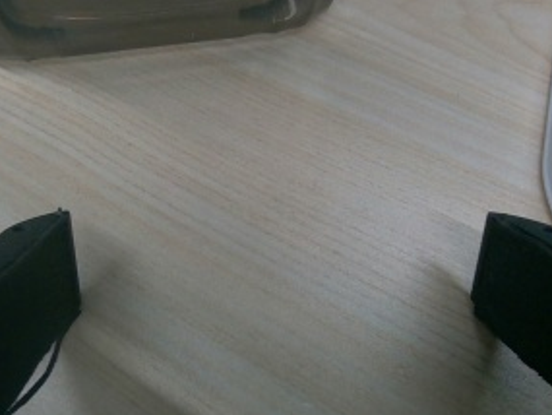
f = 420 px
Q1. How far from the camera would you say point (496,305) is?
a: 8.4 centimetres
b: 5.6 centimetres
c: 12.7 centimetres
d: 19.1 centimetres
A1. a

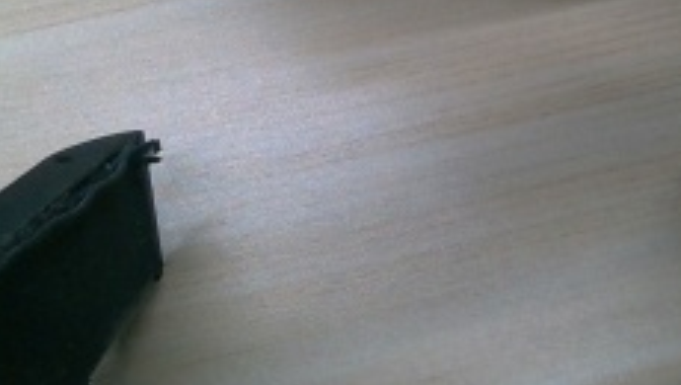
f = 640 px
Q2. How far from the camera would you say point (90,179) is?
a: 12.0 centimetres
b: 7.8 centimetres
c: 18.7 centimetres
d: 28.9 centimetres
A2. b

